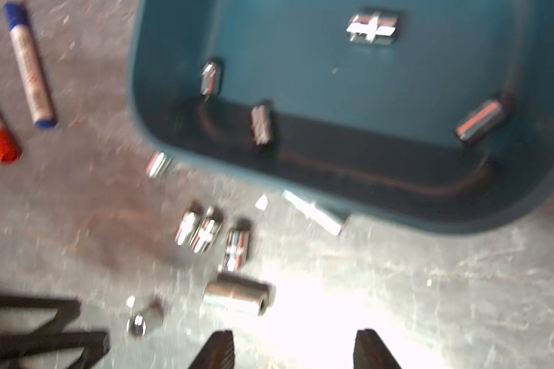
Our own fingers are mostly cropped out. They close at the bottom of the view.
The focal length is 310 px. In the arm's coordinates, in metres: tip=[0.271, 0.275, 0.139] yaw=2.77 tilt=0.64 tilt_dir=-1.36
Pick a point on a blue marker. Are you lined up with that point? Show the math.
Blue marker: pixel (21, 34)
Going straight down, the gripper lands at: (359, 265)
Error right in the image ≈ -0.360 m
Error up in the image ≈ 0.204 m
Image right, in the arm's axes = (cos(yaw), sin(yaw)) = (cos(2.77), sin(2.77)) = (-0.932, 0.363)
Image up, in the arm's axes = (-sin(yaw), cos(yaw)) = (-0.363, -0.932)
Move = error right × image right + error up × image up = -0.360 × (-0.932, 0.363) + 0.204 × (-0.363, -0.932) = (0.261, -0.321) m
Target = tip + move = (0.271, 0.275) + (0.261, -0.321) = (0.532, -0.046) m
Length of the move = √(0.261² + (-0.321)²) = 0.414 m
Lined up (within 0.02 m)? 0.414 ≥ 0.02, so no
